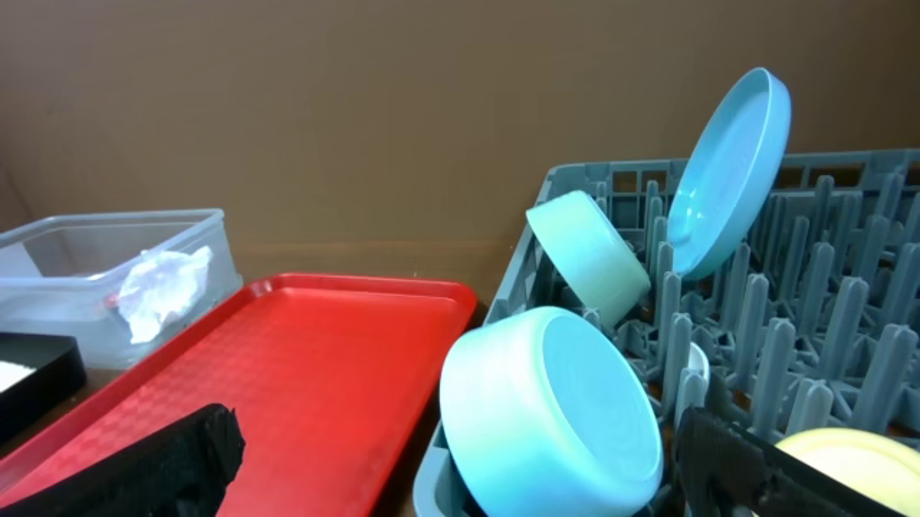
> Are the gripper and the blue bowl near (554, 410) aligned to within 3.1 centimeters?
No.
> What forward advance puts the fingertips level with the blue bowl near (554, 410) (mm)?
73 millimeters in the pointing direction.
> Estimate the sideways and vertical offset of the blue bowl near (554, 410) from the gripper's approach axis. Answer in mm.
The gripper should go 39 millimeters to the right and 62 millimeters down.
